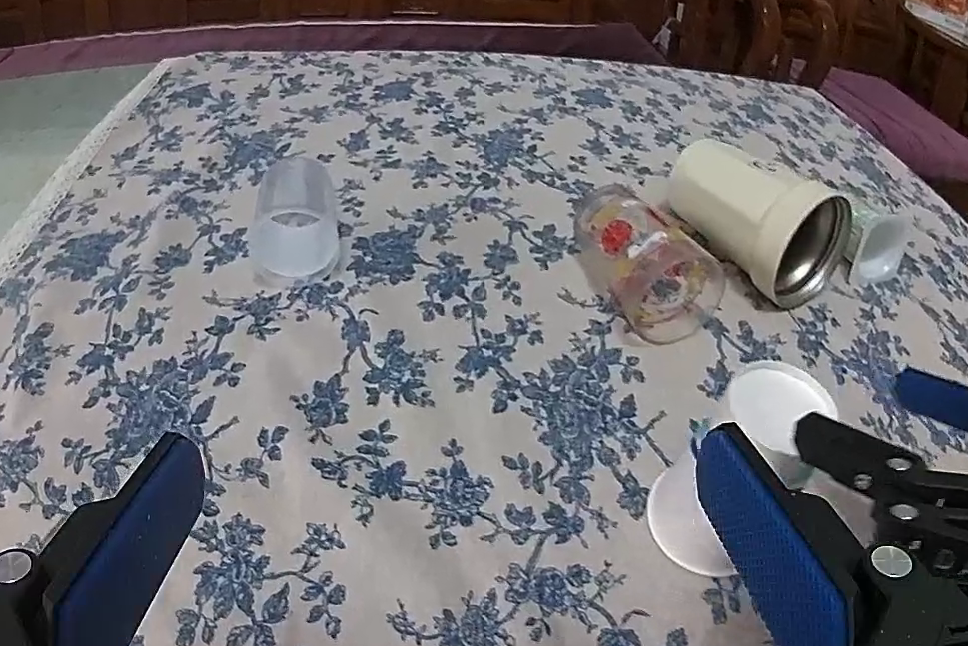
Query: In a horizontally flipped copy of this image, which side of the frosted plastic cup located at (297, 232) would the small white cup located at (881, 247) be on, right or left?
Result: left
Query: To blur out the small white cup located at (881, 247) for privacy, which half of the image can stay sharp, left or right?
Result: left
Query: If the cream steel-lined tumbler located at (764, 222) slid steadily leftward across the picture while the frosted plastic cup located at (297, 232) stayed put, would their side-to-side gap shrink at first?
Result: yes
